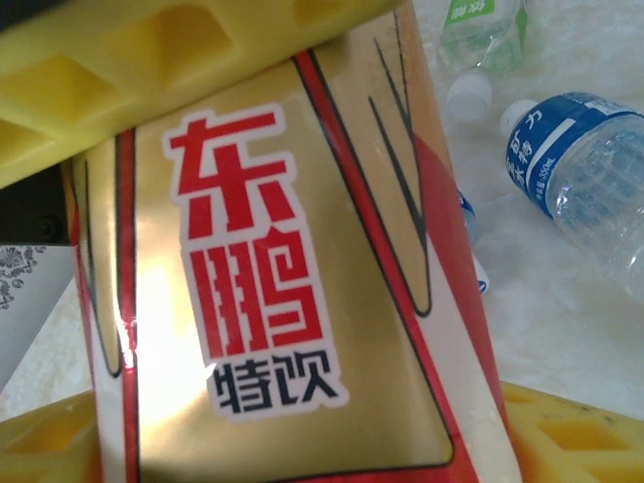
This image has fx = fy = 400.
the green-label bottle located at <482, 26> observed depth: 29.4 centimetres
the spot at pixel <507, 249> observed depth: 25.7 centimetres
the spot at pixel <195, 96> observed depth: 5.5 centimetres
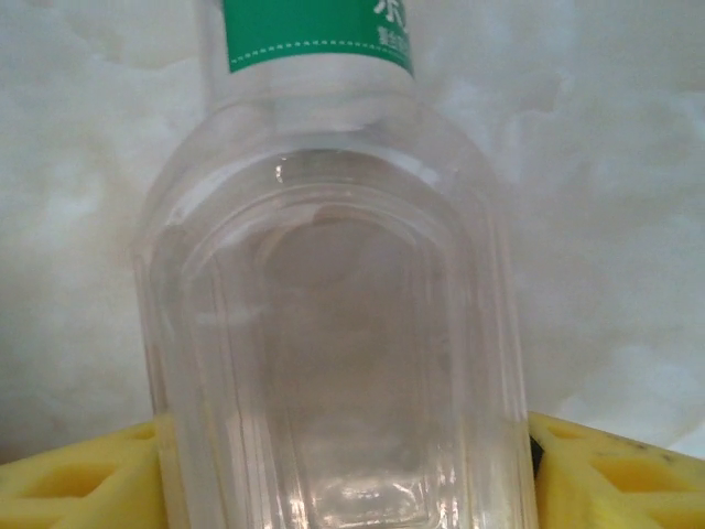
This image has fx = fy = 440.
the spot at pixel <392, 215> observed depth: 11.4 centimetres
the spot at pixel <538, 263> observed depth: 11.4 centimetres
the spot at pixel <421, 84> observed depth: 11.4 centimetres
